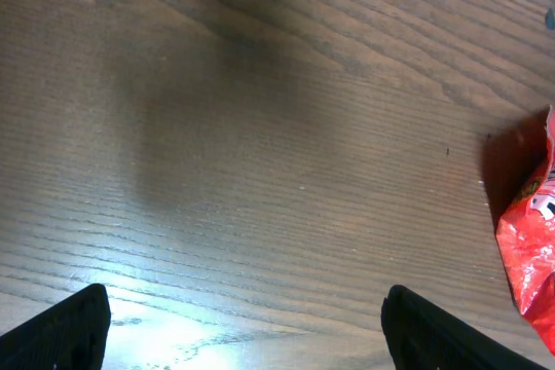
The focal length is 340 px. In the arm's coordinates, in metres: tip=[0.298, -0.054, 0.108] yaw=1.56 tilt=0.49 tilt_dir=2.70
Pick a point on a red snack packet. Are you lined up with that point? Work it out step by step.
Red snack packet: at (534, 221)
Going straight down, the gripper lands at: (200, 236)
Gap right in the picture ≈ 0.239 m
Gap up in the picture ≈ 0.009 m
Picture right, in the arm's axes = (cos(yaw), sin(yaw)) = (cos(1.56), sin(1.56)) = (0.011, 1.000)
Picture up, in the arm's axes = (-sin(yaw), cos(yaw)) = (-1.000, 0.011)
Move = gap right * picture right + gap up * picture up = 0.239 * (0.011, 1.000) + 0.009 * (-1.000, 0.011) = (-0.006, 0.239) m
Target = tip + move = (0.298, -0.054) + (-0.006, 0.239) = (0.292, 0.185) m
Length of the move = sqrt((-0.006)^2 + 0.239^2) = 0.239 m
Lined up (within 0.02 m)? 0.239 >= 0.02, so no
